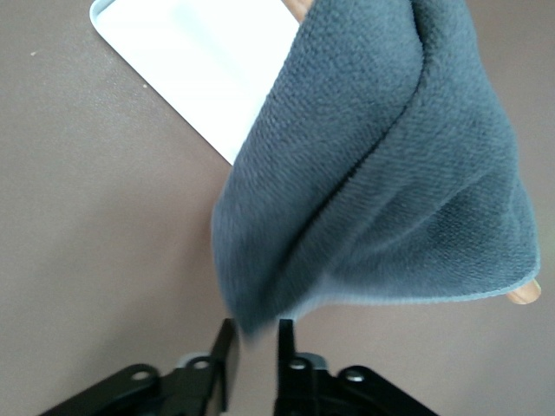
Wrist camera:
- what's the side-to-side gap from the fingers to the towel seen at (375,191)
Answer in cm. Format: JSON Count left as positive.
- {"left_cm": -4.5}
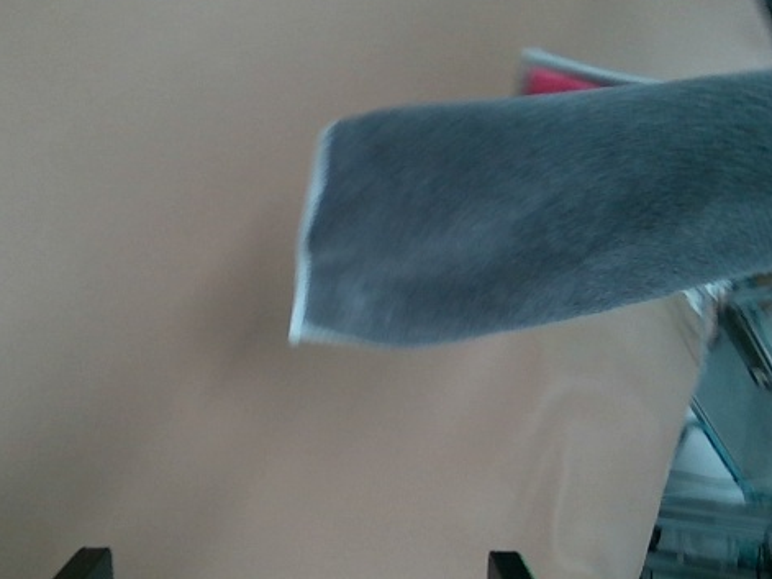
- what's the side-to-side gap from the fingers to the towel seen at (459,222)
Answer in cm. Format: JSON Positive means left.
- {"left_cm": -5.7}
